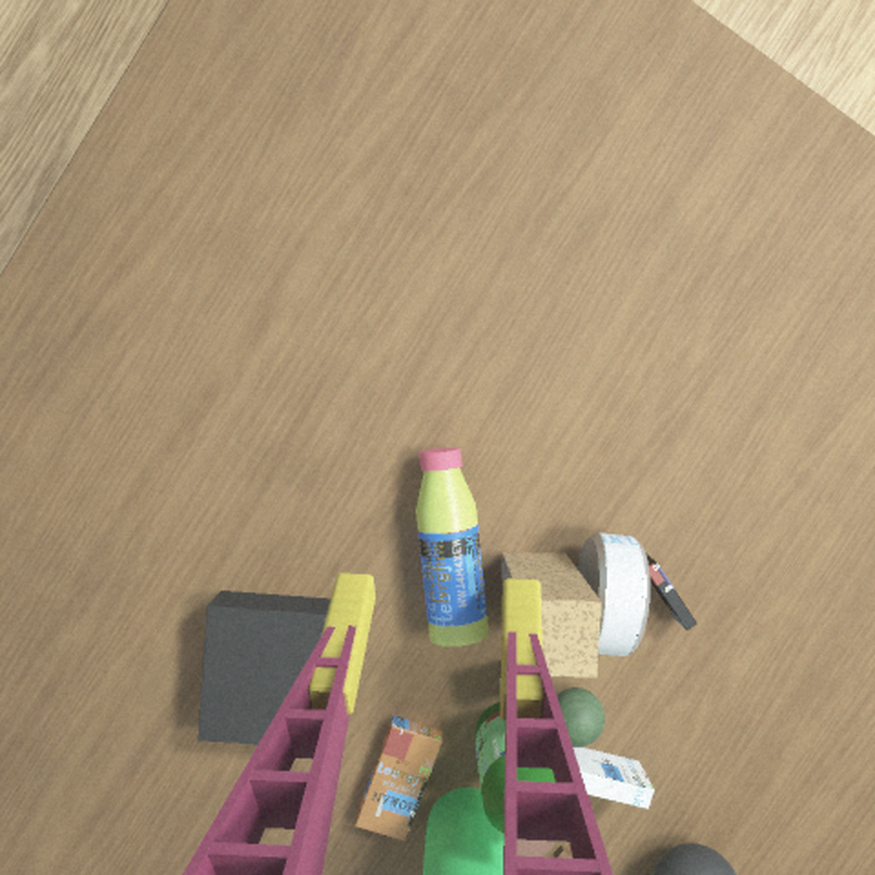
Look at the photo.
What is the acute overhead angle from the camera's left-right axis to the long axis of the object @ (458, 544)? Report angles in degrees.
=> ~84 deg
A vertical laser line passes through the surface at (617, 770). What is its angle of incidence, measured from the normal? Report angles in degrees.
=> ~90 deg
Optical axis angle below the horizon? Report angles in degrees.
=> ~85 deg
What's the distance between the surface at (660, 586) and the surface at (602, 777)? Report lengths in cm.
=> ~14.7cm
